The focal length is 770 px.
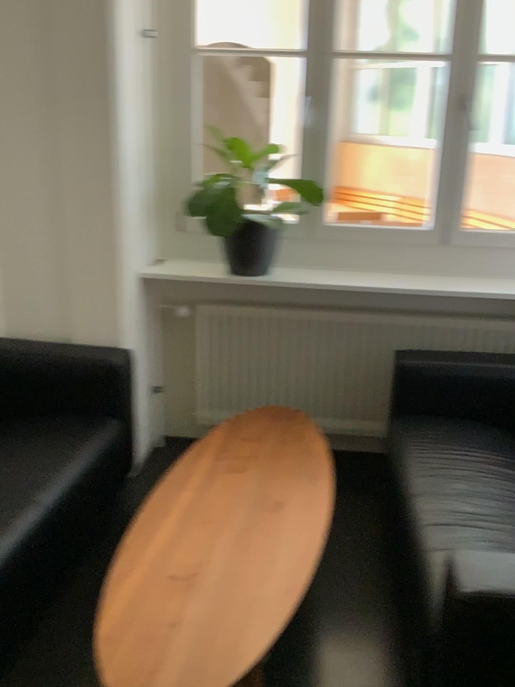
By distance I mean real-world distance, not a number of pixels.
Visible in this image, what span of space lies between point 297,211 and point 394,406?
960mm

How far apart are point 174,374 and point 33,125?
50.6 inches

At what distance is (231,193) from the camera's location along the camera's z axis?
330cm

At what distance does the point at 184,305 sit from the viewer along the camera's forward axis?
358 centimetres

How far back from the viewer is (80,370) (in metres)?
3.04

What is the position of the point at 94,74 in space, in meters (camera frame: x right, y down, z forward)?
(-0.62, -1.02, 2.97)

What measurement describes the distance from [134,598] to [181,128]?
2.40 m

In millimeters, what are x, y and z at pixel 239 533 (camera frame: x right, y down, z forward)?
(-54, 562, 2279)

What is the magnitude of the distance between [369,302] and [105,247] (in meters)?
1.15

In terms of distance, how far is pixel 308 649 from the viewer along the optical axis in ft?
7.80

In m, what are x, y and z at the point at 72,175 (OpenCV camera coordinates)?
(-0.73, -0.67, 3.10)

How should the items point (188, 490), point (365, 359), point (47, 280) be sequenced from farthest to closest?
point (365, 359)
point (47, 280)
point (188, 490)

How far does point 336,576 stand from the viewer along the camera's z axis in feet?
9.04

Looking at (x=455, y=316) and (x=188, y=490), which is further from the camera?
(x=455, y=316)

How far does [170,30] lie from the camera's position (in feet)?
11.5

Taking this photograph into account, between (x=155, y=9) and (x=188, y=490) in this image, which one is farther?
(x=155, y=9)

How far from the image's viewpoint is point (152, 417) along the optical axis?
382 cm

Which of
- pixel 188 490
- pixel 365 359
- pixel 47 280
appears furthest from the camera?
pixel 365 359

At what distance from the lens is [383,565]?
9.09 feet

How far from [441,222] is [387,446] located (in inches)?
44.0

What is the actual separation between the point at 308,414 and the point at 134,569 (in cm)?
165

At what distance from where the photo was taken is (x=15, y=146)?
10.2 ft
